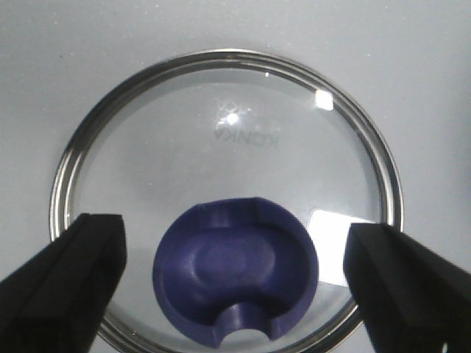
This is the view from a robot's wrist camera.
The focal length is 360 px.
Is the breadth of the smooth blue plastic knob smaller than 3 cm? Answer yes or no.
no
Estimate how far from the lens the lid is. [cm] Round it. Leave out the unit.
18
